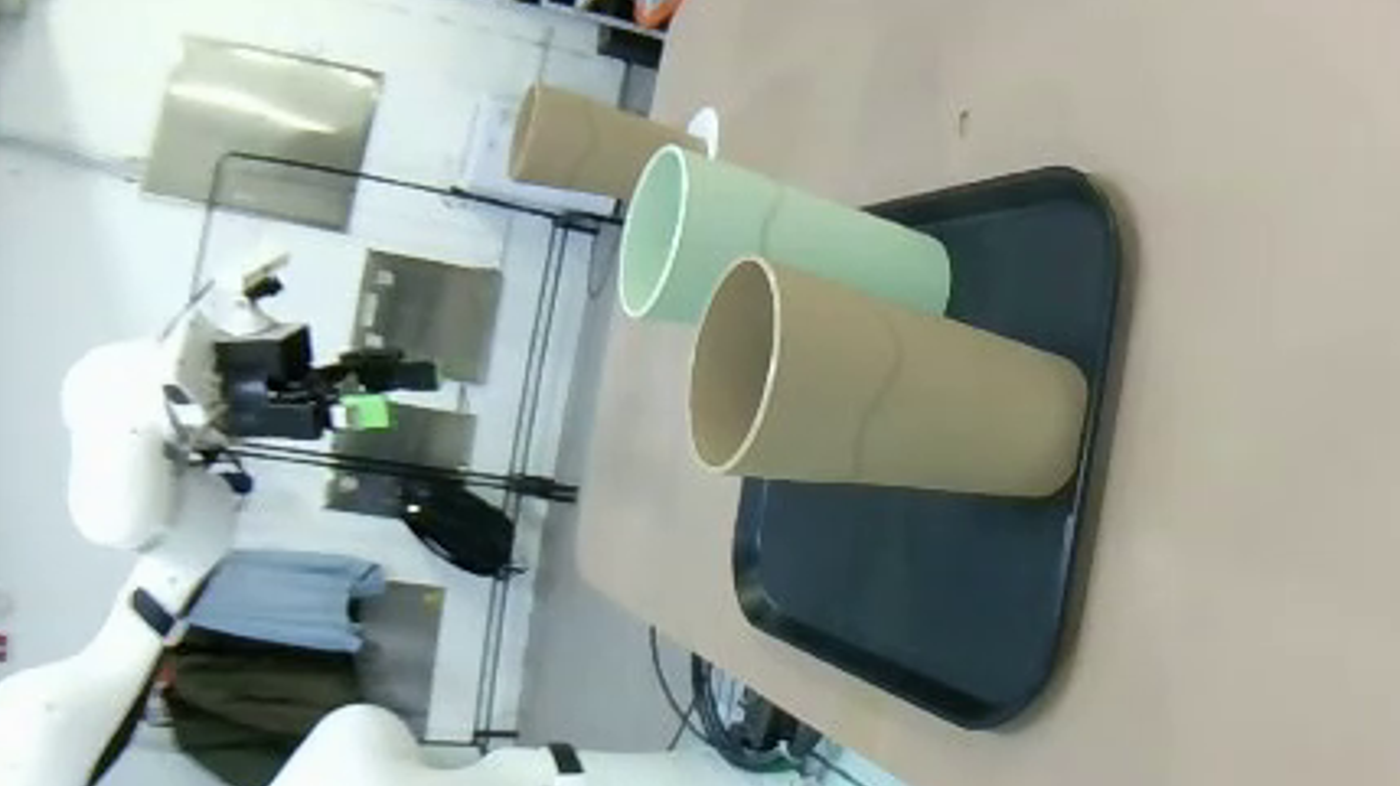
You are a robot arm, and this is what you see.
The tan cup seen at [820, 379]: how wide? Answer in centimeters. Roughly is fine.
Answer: 7 centimeters.
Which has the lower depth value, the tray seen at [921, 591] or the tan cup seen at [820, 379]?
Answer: The tan cup.
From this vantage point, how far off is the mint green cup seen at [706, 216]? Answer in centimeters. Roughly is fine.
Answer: 53 centimeters.
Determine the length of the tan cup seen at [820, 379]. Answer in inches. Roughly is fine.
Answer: 6 inches.
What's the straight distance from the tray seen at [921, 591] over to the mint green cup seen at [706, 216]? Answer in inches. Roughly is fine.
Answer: 9 inches.
